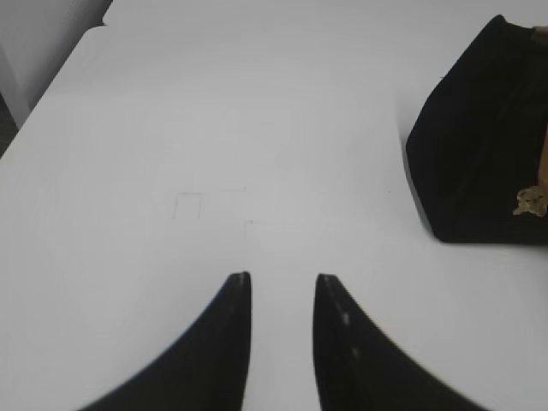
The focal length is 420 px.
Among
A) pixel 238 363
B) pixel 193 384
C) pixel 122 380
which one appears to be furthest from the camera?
pixel 122 380

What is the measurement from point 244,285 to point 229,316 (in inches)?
0.67

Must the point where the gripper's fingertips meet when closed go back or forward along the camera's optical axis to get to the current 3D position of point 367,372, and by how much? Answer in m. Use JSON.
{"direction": "back", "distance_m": 0.048}

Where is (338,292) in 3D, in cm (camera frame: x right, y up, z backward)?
(1.5, -2.5, -10.5)

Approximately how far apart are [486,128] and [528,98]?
1.31 inches

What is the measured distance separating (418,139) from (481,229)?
9.9 cm

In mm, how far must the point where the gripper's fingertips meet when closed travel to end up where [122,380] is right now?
195

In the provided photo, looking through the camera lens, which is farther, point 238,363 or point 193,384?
point 238,363

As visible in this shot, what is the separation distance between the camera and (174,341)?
284 millimetres

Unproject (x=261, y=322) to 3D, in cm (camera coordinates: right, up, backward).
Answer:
(-1.0, -8.9, -29.3)

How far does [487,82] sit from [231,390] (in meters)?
0.287

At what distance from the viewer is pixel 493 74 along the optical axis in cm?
29.1

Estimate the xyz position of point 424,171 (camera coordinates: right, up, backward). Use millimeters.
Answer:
(130, 19, -371)

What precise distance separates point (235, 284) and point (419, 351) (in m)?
0.220

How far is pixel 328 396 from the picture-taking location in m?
0.095

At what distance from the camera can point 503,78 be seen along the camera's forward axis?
11.23 inches

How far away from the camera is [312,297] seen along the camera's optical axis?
30.7cm

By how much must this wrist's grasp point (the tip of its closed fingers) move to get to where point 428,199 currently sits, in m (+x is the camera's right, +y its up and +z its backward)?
(0.129, 0.028, -0.243)

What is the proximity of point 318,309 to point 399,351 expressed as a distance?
0.027m

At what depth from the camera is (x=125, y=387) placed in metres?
0.067

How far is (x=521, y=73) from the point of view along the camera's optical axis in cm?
27.5

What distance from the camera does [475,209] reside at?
13.04 inches

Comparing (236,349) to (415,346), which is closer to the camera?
(236,349)

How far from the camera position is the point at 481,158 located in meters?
0.311

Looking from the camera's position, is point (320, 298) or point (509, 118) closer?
point (320, 298)

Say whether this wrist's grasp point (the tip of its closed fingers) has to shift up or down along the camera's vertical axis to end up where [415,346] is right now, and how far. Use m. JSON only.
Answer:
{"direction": "down", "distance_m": 0.070}

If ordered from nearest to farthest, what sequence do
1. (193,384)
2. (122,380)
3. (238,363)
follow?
(193,384) → (238,363) → (122,380)
